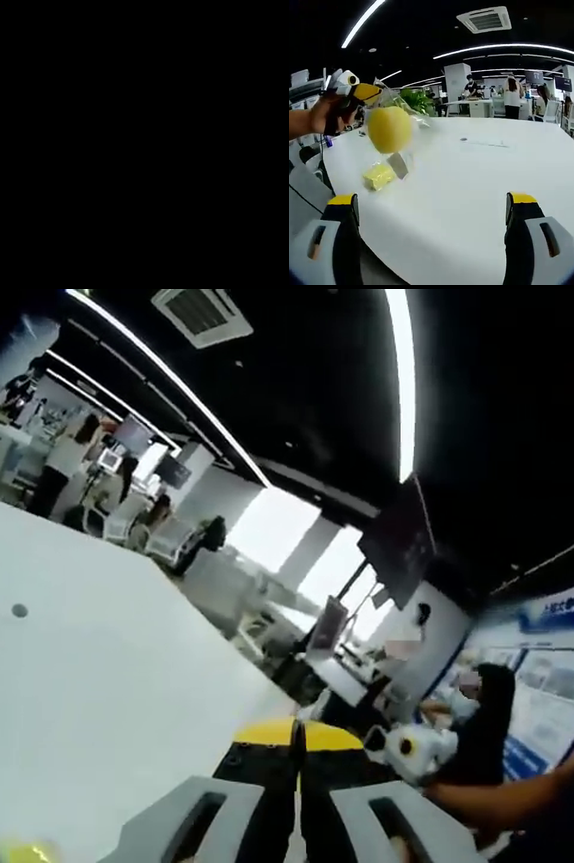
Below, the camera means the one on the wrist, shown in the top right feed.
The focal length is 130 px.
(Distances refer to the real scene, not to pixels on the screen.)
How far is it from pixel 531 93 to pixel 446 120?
2.79 metres

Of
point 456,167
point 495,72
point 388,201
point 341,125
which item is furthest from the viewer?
point 495,72

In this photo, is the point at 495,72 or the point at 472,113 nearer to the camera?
the point at 472,113

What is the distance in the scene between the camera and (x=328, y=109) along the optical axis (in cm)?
20.4

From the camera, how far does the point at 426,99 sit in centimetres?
86.4

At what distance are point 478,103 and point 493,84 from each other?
367.4 centimetres

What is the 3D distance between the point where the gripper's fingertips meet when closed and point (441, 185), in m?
0.22

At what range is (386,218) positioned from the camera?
23.8cm

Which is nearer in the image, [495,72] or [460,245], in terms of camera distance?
[460,245]

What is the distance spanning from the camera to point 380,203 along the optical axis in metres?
0.29

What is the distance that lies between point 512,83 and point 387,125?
2729mm

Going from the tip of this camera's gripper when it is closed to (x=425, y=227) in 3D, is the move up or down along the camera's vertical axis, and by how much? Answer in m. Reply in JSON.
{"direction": "down", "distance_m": 0.121}

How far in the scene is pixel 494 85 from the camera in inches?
210.19

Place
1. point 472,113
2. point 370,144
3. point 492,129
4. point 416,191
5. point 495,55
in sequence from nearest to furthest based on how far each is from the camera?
1. point 416,191
2. point 492,129
3. point 370,144
4. point 472,113
5. point 495,55

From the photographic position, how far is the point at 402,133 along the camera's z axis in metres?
0.17

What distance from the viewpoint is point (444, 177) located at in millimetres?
370

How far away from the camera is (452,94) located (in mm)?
5386

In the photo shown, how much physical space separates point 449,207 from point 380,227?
167 mm

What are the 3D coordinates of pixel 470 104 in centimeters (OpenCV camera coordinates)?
(102.5, -99.4, 308.5)

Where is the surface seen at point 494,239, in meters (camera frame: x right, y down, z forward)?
(0.115, 0.177, 0.155)

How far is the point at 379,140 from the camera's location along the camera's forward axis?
0.544 feet

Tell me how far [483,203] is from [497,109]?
313.5 cm

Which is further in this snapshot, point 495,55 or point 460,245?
point 495,55

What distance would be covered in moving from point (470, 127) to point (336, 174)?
842mm

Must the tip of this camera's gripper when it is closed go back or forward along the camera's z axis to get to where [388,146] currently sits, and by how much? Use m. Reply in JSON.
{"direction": "forward", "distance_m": 0.040}

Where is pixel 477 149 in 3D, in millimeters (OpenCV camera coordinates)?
(196, 30, 508)

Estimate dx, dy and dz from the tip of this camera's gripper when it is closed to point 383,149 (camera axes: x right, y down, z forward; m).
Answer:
(-0.082, -0.042, 0.043)
